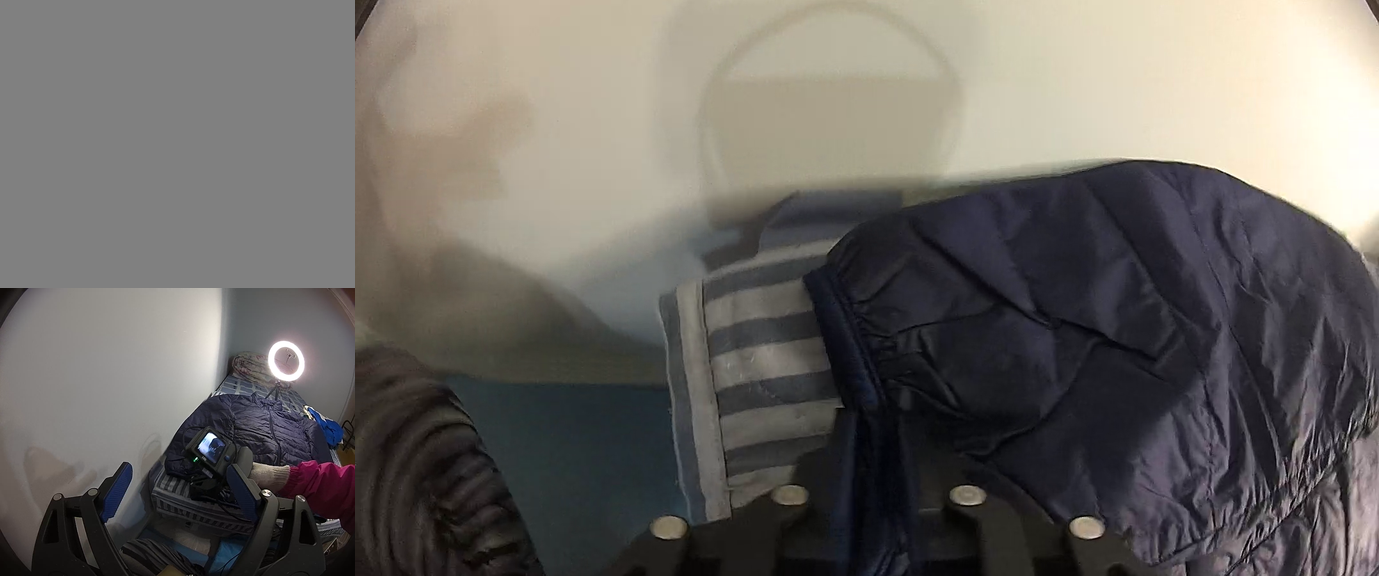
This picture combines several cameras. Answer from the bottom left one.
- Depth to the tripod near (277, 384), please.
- 69.1 cm.
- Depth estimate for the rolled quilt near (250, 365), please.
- 114.3 cm.
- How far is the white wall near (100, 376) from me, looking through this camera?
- 15.8 cm.
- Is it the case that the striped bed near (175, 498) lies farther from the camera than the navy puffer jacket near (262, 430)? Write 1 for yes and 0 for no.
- 0
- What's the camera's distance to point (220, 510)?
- 29.3 cm.
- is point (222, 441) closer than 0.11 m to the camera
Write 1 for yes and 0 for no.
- 0
